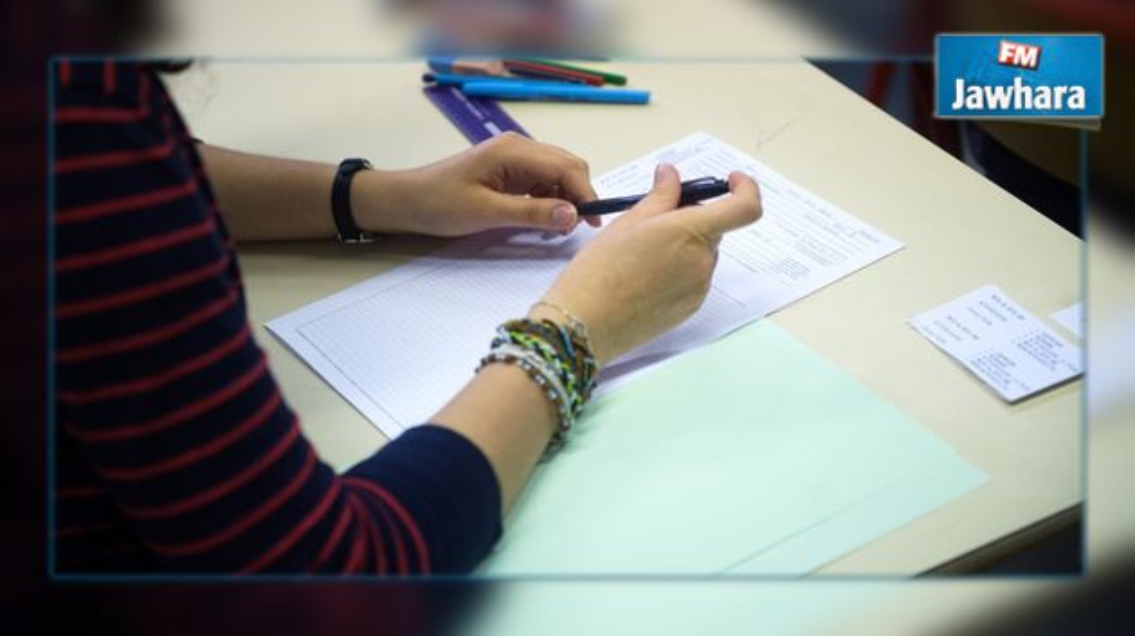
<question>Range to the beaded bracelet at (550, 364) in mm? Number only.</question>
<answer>997</answer>
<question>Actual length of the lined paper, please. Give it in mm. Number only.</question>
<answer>339</answer>
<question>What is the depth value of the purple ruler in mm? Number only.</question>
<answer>1213</answer>
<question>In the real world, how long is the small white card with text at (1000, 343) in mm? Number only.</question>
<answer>96</answer>
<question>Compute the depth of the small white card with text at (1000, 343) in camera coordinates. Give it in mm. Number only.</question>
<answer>1061</answer>
